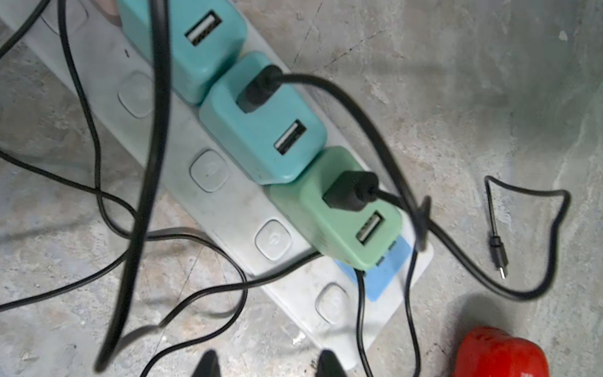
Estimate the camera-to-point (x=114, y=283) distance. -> Around 16.8 cm
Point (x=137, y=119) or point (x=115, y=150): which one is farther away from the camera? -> Point (x=115, y=150)
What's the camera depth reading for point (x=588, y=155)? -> Around 28.0 cm
